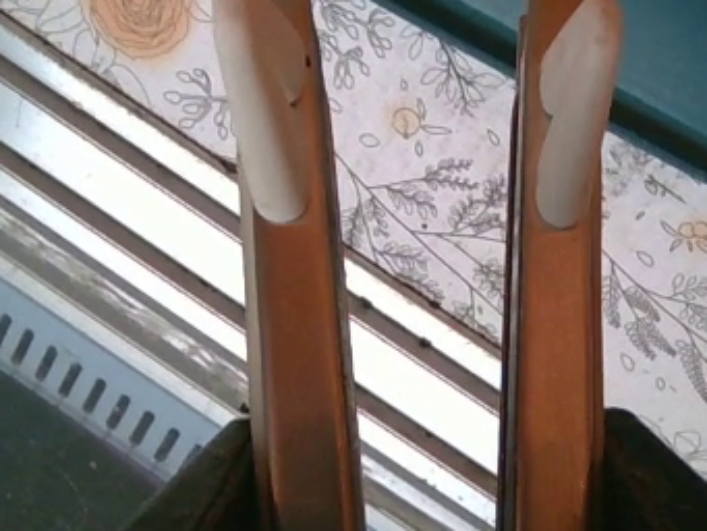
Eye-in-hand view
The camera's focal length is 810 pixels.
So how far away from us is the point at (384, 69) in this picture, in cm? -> 24.6
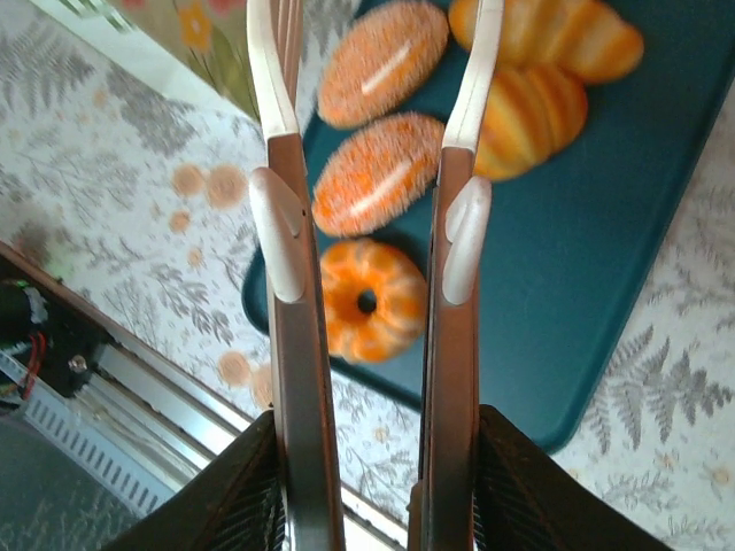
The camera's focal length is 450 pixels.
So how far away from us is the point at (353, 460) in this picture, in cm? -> 34.3
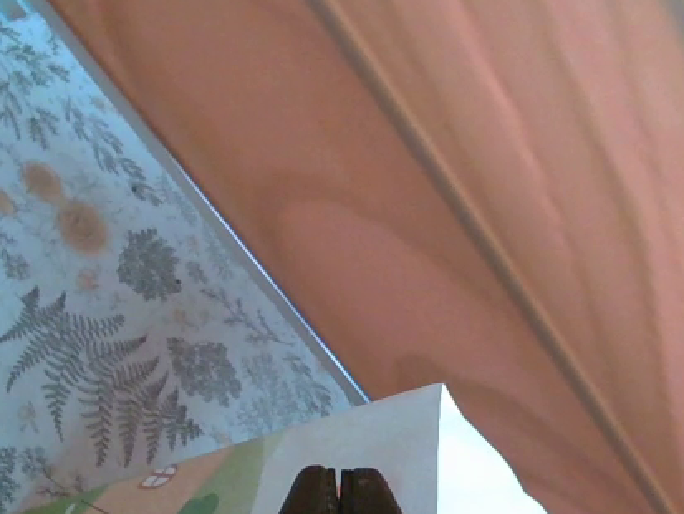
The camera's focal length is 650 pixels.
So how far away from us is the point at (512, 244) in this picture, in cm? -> 54.9
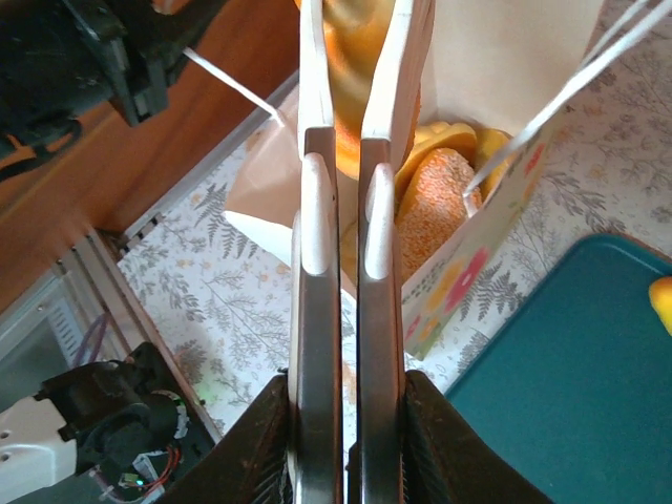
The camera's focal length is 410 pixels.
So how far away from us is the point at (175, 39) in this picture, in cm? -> 21.2
